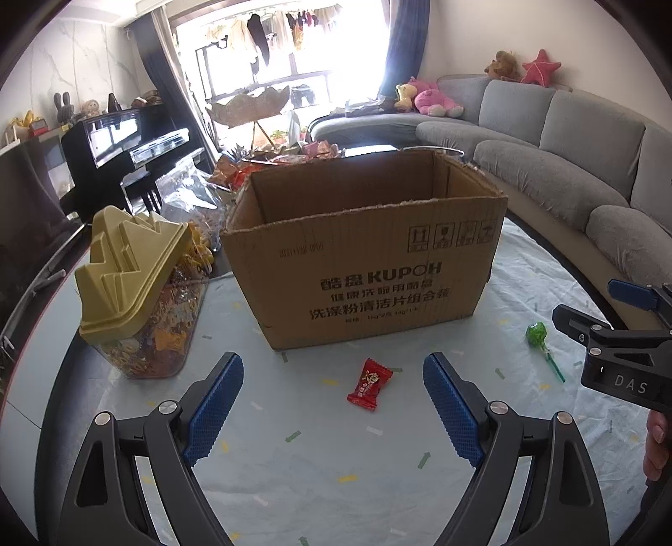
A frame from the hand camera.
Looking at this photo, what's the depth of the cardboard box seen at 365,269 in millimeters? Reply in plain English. The distance between the lens and the cardboard box seen at 365,269 is 201 millimeters.
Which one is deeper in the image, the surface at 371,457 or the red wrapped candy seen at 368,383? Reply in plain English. Of the red wrapped candy seen at 368,383 and the surface at 371,457, the camera is farther from the red wrapped candy seen at 368,383.
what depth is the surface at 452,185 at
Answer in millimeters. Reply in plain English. From the viewpoint of this photo, the surface at 452,185 is 258 millimeters away.
